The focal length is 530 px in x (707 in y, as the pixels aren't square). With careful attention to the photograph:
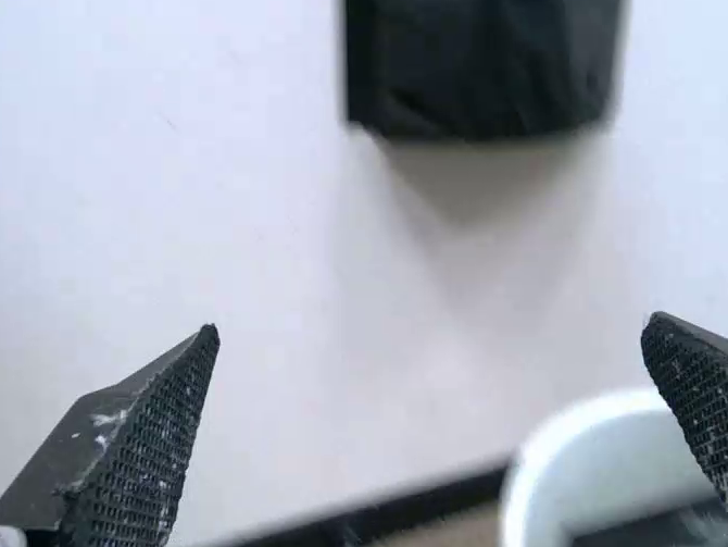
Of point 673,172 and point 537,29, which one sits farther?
point 673,172

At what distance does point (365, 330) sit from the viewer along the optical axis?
601 mm

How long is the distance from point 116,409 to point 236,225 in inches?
17.56

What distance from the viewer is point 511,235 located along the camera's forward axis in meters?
0.61

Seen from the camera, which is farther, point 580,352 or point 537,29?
point 580,352

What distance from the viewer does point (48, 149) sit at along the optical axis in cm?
47.3

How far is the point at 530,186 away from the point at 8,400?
56.6 centimetres

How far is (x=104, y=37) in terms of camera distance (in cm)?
46.0

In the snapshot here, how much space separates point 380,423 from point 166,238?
29.5cm

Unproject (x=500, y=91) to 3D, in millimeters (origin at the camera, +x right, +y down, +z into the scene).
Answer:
(121, -120, 467)

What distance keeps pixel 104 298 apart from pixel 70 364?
2.53 inches

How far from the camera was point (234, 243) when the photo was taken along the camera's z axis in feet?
1.76

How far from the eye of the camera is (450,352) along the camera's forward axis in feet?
2.09

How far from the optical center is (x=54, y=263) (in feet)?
1.65

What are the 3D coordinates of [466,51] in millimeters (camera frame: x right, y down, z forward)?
(90, -145, 462)

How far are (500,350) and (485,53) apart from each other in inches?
11.77

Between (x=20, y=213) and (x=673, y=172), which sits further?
(x=673, y=172)

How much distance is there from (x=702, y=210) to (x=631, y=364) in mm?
177

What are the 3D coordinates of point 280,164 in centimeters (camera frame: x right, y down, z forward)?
(-8.1, -7.9, 52.4)

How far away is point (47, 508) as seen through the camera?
78 millimetres

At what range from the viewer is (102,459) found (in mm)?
87
